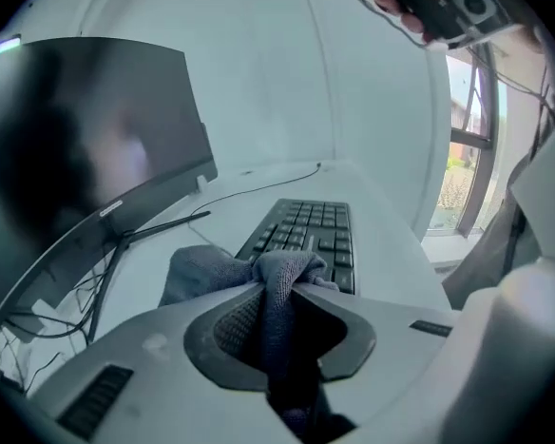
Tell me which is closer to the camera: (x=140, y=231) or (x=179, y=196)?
(x=140, y=231)

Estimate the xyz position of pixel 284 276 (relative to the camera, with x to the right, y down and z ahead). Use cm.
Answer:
(0.5, 3.8, 9.8)

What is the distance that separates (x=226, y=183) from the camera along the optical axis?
526 millimetres

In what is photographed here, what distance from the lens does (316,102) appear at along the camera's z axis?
51.2 cm

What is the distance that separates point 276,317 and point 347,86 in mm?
795

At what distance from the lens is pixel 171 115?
9.54 inches

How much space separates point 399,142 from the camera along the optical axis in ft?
1.60

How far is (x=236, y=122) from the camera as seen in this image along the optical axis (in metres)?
0.64

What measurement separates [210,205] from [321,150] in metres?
0.56

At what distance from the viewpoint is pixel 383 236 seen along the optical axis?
7.28 inches

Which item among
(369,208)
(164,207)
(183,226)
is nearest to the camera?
(369,208)

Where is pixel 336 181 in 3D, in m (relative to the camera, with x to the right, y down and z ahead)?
(0.171, -0.116, 0.386)

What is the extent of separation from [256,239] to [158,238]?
244 mm

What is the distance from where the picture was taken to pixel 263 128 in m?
0.63

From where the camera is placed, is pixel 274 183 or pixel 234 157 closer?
pixel 274 183

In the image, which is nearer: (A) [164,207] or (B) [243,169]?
(A) [164,207]

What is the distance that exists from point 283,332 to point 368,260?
0.13 meters

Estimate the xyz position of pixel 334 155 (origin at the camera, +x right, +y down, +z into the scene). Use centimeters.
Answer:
(27.5, -31.3, 61.7)

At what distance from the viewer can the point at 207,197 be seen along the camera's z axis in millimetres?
428

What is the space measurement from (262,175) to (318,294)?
20.21 inches

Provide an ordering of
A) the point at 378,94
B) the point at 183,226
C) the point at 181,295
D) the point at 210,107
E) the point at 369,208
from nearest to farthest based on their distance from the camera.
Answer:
1. the point at 181,295
2. the point at 369,208
3. the point at 183,226
4. the point at 378,94
5. the point at 210,107

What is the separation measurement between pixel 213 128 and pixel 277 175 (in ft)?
1.76

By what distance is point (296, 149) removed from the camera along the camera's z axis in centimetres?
64.9
